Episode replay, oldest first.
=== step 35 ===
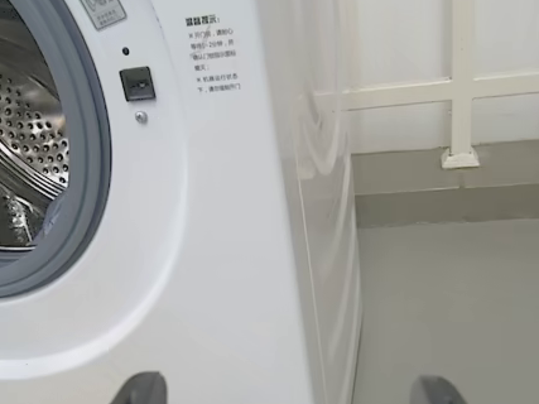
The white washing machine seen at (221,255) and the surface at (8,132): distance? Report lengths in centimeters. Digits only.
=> 45.7
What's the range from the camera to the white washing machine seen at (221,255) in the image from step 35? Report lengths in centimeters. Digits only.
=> 44.4
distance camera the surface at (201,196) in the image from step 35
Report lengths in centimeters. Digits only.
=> 42.9
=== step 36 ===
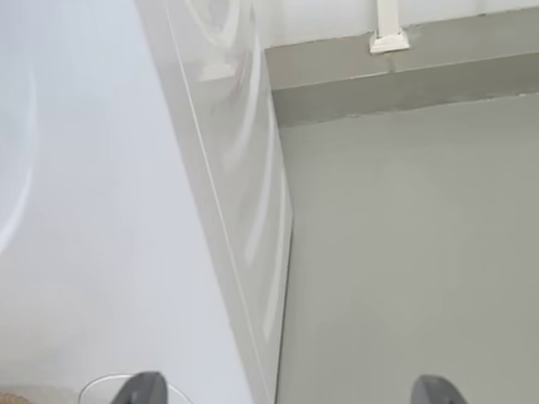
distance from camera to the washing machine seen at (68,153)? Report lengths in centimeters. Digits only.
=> 38.2
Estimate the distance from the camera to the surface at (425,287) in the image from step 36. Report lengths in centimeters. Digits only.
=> 68.5
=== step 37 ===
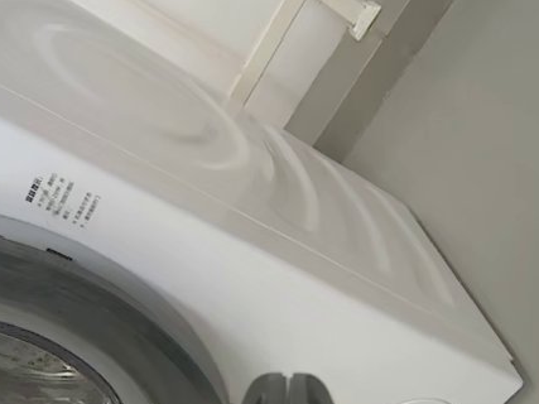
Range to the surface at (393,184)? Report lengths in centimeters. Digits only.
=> 99.0
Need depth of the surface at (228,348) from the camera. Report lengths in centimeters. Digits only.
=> 49.2
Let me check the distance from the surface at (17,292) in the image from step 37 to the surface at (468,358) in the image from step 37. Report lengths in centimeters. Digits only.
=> 36.6
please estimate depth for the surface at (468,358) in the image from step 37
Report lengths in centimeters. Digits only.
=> 52.0
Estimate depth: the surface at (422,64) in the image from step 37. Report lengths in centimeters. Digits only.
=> 110.8
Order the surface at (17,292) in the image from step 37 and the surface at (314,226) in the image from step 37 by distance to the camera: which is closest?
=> surface at (17,292) in the image from step 37
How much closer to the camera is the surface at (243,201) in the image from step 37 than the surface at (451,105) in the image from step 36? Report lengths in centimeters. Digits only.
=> 54.7
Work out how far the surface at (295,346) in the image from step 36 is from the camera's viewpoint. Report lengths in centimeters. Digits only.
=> 63.7
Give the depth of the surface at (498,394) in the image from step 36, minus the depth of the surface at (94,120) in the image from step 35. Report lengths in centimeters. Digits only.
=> 9.6
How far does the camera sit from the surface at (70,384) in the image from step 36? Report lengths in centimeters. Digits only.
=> 48.8
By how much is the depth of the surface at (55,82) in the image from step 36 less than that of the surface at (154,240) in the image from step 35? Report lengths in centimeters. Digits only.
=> 11.2
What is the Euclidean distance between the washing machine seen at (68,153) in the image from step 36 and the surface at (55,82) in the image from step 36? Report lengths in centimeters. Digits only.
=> 4.4
